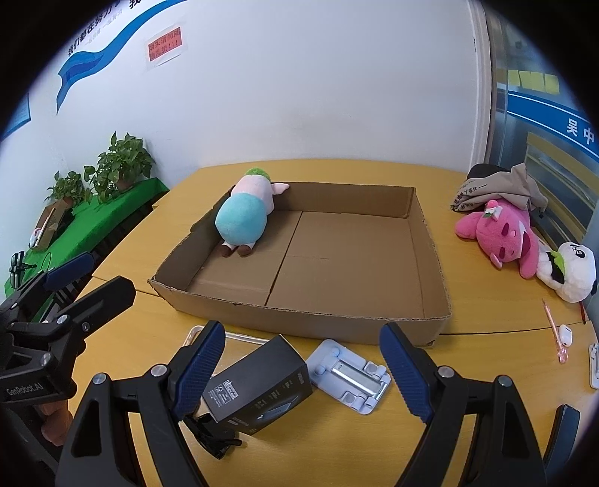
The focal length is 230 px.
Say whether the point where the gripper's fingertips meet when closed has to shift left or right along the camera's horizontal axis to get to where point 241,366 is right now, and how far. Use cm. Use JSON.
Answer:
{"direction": "left", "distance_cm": 5.7}

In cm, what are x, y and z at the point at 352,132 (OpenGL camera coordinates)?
(21.2, 52.5, -83.0)

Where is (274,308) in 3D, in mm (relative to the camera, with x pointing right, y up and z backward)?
(-32, -58, -266)

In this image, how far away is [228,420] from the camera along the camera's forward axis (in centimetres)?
16.1

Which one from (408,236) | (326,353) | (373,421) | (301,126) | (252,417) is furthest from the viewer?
(301,126)

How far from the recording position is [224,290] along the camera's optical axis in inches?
15.61

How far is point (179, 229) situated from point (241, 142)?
1.889 ft

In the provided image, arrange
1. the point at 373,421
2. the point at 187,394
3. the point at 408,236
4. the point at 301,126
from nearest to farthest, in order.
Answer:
the point at 187,394 < the point at 373,421 < the point at 408,236 < the point at 301,126

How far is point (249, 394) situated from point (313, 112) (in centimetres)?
95.8

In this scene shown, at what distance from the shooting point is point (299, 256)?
45.0 cm

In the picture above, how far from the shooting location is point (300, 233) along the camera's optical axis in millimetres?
506

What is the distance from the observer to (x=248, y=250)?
0.46 metres

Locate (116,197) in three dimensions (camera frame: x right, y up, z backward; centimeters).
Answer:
(-111.0, 37.2, -101.9)

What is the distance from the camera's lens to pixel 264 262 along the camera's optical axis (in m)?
0.44

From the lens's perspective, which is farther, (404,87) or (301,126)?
(301,126)

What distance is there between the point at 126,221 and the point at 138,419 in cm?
122.6

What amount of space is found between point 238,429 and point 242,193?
0.42 m

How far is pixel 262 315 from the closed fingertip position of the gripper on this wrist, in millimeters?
169

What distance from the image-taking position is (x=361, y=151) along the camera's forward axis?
2.885 ft

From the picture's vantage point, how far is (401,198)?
1.600ft

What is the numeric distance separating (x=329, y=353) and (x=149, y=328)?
325 mm

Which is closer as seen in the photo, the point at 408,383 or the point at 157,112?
the point at 408,383

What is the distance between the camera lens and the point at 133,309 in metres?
0.38

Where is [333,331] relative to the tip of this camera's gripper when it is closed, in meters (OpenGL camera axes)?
(0.040, -0.056, -0.154)

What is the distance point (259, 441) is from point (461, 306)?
374 mm

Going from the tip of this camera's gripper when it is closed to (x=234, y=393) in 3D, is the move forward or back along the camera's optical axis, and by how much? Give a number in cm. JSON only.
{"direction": "forward", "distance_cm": 4.5}

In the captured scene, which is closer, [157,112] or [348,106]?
[348,106]
